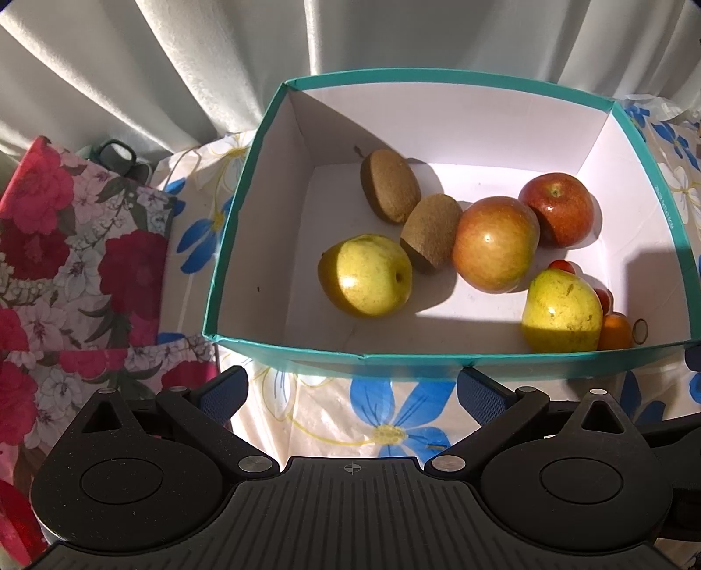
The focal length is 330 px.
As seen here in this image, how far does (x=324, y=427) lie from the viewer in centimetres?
22.8

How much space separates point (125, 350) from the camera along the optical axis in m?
0.25

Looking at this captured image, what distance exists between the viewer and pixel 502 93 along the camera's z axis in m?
0.20

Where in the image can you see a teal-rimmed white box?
[333,349]

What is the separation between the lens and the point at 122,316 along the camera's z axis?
25.1 cm

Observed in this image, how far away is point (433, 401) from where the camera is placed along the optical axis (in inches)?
8.82

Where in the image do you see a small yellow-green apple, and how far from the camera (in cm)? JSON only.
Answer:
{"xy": [368, 274], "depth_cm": 20.4}

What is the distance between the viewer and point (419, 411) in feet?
0.73

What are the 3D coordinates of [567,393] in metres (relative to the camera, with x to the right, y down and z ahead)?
(0.169, 0.080, 0.205)

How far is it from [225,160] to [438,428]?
0.35 meters

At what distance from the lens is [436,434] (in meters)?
0.21

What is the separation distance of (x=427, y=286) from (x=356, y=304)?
0.239ft

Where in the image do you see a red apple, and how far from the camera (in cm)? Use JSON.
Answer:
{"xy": [557, 208], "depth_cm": 21.0}

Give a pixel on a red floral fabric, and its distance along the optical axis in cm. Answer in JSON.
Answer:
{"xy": [75, 263], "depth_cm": 21.7}

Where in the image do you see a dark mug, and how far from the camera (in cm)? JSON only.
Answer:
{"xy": [118, 154], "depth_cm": 34.2}

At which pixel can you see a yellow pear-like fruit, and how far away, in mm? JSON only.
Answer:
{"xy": [563, 311], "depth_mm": 178}

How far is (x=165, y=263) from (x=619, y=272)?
1.431 ft

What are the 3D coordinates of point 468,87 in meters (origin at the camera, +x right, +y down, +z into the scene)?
(0.091, -0.157, 0.208)

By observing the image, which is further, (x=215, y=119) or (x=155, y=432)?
(x=215, y=119)

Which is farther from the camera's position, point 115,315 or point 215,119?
point 215,119

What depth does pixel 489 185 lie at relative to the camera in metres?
0.28

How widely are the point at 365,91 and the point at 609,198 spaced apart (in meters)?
0.23

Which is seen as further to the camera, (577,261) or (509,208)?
(577,261)
